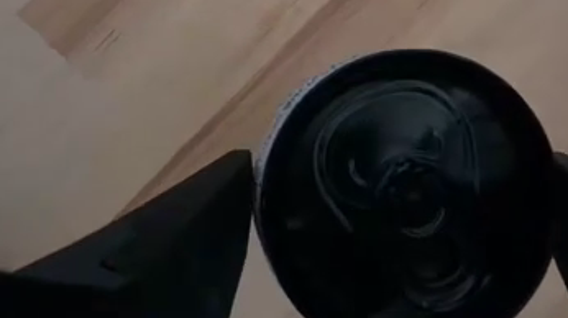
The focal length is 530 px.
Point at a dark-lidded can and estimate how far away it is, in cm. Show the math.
Location: (404, 163)
Edges: (257, 200), (549, 210)
Size in pixels = sqrt((549 - 257)**2 + (210 - 200)**2) = 292 px
True size ~ 5.4 cm
Distance = focal length * true size / size in pixels = 530 * 5.4 / 292 = 9.8 cm
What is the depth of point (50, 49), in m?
0.224
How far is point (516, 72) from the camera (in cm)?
26.2
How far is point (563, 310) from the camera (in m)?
0.260
